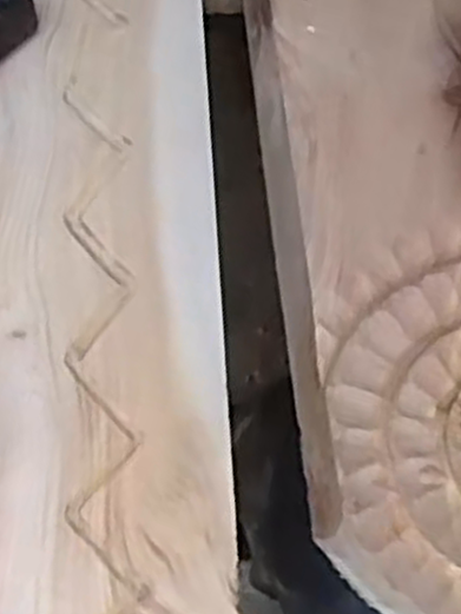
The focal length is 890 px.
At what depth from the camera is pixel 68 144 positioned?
274mm

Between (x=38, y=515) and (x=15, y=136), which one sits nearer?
(x=38, y=515)

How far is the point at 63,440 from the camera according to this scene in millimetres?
251

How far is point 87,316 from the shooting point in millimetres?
261

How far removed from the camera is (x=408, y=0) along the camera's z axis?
29.5 cm

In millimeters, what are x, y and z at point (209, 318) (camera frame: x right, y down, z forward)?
(-6, 3, 262)

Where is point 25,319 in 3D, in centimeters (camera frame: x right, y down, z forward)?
(-6.0, 0.4, 25.9)

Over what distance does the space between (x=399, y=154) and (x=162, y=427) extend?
110mm

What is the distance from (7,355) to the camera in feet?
0.839

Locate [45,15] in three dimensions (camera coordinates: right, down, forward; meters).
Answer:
(-0.060, -0.095, 0.283)

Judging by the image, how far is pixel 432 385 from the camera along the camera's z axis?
266 mm

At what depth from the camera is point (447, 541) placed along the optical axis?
0.251 m

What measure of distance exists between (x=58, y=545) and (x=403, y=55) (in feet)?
0.602

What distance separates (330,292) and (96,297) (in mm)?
69

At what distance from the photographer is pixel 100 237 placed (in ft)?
0.877

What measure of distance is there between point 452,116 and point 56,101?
125 mm

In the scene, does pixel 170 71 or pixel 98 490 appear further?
pixel 170 71

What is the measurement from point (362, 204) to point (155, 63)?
0.080 m

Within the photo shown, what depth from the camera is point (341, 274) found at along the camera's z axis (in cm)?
26.8

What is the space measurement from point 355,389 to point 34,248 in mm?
103
